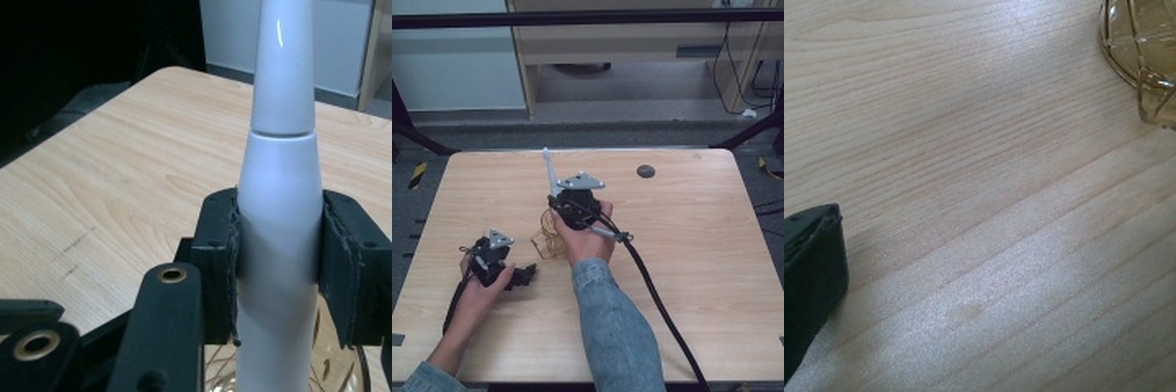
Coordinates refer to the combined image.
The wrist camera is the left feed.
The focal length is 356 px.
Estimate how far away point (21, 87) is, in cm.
125.2
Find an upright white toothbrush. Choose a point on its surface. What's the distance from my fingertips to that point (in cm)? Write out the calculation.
Where the fingertips would meet: pixel (274, 216), depth ~ 11.2 cm
Upright white toothbrush: pixel (276, 245), depth ~ 8.7 cm
Forward = object depth - fingertip depth = 8.7 - 11.2 = -2.5 cm
Right of the fingertips ~ -0.1 cm
Down from the fingertips ~ 0.6 cm
Straight-line distance = sqrt(forward**2 + right**2 + down**2) = sqrt((-2.5)**2 + (-0.1)**2 + 0.6**2) = 2.6 cm
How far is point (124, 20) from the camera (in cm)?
134.0
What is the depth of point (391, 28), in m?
1.177
